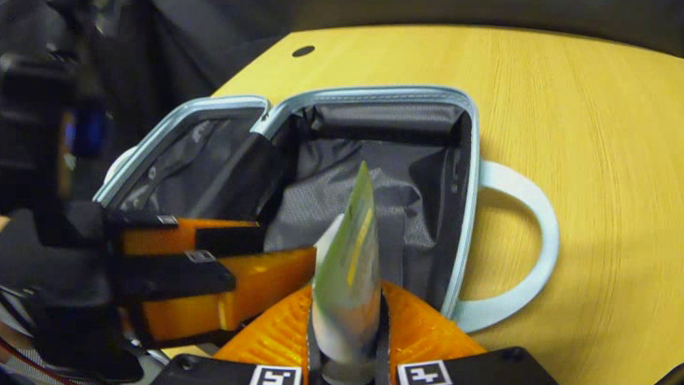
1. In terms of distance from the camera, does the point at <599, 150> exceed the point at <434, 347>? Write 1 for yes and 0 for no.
1
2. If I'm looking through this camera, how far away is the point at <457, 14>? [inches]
approx. 18.2 inches
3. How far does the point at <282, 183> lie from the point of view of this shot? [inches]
approx. 13.6 inches
